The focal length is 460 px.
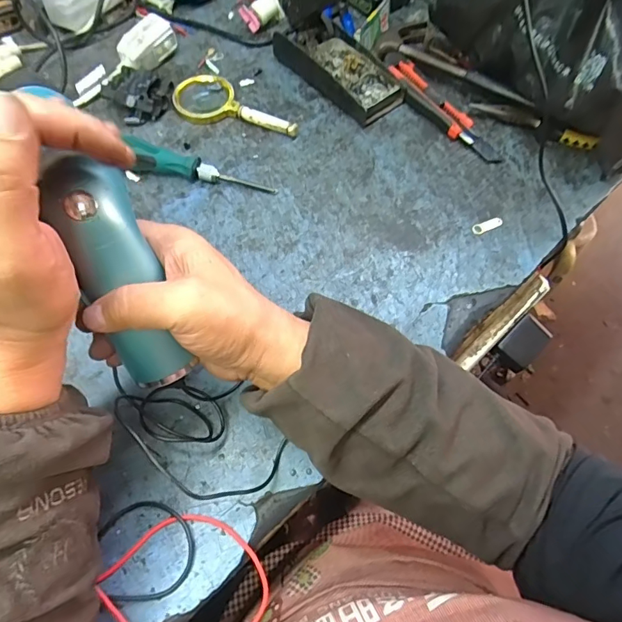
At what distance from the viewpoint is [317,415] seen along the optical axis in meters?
0.295

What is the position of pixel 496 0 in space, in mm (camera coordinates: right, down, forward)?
(196, -328, 489)

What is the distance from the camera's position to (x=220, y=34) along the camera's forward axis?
59.6 centimetres

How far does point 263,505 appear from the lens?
1.141 ft

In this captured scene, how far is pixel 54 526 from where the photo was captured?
0.240 meters

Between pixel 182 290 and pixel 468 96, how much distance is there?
472 millimetres

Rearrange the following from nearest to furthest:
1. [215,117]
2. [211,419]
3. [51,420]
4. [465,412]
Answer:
[51,420] < [465,412] < [211,419] < [215,117]

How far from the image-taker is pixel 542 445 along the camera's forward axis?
12.51 inches

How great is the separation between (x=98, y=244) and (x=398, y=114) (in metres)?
0.406

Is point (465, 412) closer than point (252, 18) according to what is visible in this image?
Yes

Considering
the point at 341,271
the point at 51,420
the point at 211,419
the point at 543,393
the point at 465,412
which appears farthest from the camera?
the point at 543,393

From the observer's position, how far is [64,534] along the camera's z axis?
247mm

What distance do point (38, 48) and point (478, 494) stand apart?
2.206 feet

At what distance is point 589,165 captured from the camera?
513mm

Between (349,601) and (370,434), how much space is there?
0.407 feet

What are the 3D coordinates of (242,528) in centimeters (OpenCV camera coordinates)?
(-5.0, 15.9, 33.8)

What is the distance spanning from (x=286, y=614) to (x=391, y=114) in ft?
1.686

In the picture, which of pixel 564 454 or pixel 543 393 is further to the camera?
pixel 543 393

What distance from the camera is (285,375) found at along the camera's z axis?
0.301 meters

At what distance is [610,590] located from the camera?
260 mm

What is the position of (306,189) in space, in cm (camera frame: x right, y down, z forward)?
(-0.5, -12.7, 48.4)

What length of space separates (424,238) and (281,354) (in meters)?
0.235
